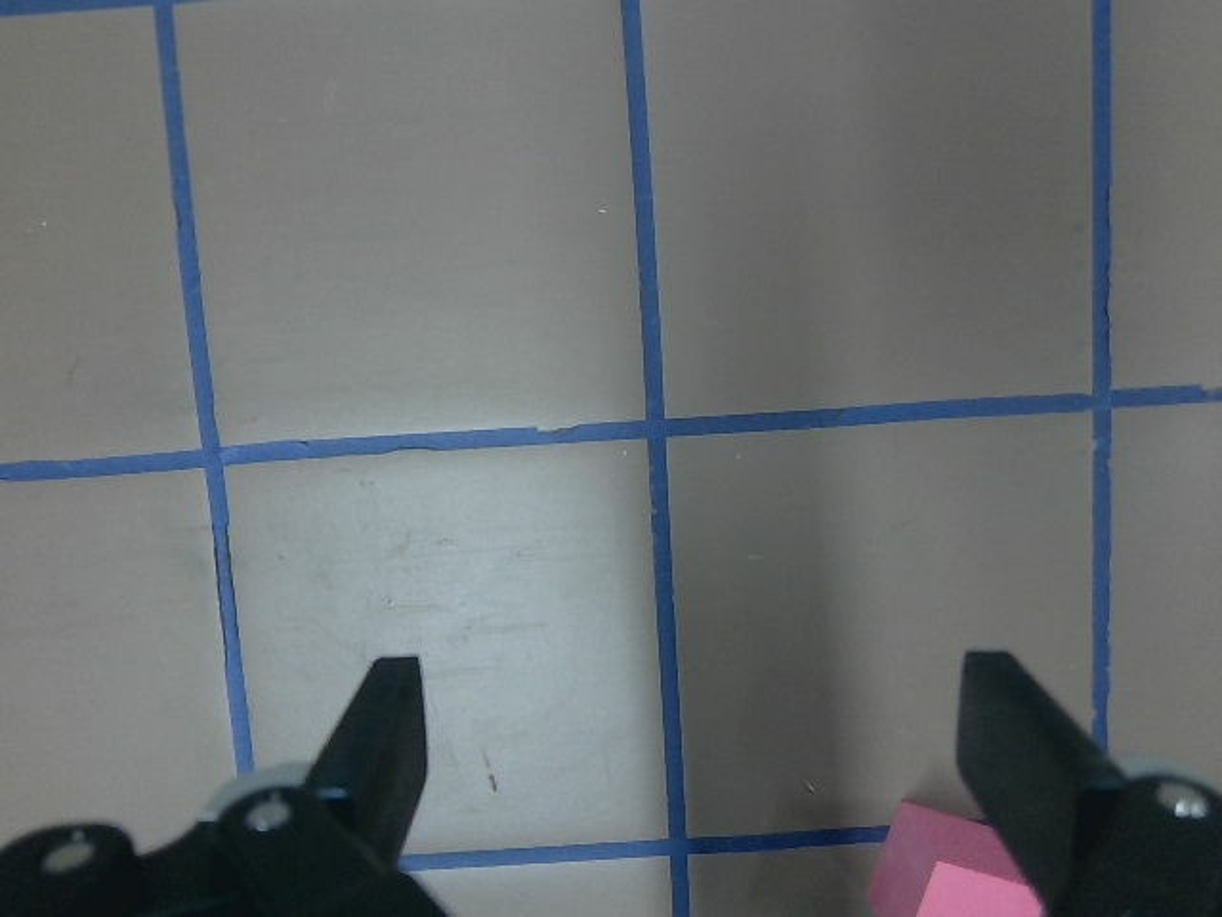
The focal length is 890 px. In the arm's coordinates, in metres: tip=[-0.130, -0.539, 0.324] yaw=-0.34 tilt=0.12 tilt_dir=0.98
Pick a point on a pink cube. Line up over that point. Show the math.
Pink cube: at (944, 864)
Going straight down, the gripper lands at: (644, 476)
Gap right in the image: about 0.143 m
Gap up in the image: about -0.189 m
Image right, in the arm's axes = (cos(yaw), sin(yaw)) = (cos(-0.34), sin(-0.34)) = (0.943, -0.333)
Image up, in the arm's axes = (-sin(yaw), cos(yaw)) = (0.333, 0.943)
Move = gap right * image right + gap up * image up = 0.143 * (0.943, -0.333) + (-0.189) * (0.333, 0.943) = (0.072, -0.226) m
New position = tip + move = (-0.130, -0.539) + (0.072, -0.226) = (-0.058, -0.765) m
Distance to move = sqrt(0.072^2 + (-0.226)^2) = 0.237 m
Lined up before moving (within 0.02 m)? 0.237 >= 0.02, so no
